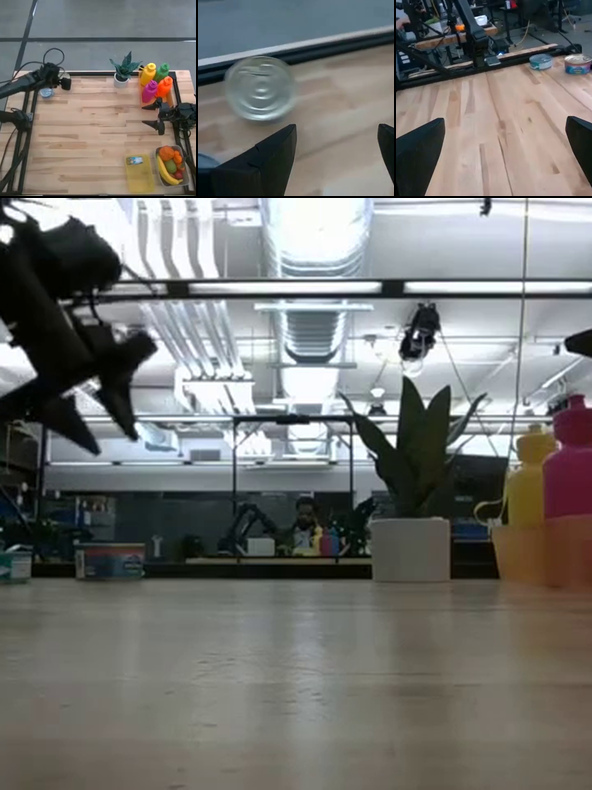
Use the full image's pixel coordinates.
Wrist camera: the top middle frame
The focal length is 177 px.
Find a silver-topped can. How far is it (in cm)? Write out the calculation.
Position in the image: (260, 95)
Edge pixels: (224, 88), (294, 88)
Span in the image = 294 - 224 = 70 px
True span ~ 8.3 cm
Depth = focal length * true span / span in the image = 177 * 8.3 / 70 = 21.0 cm
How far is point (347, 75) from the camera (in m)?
0.30
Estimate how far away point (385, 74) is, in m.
0.32
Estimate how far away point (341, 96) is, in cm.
28.6
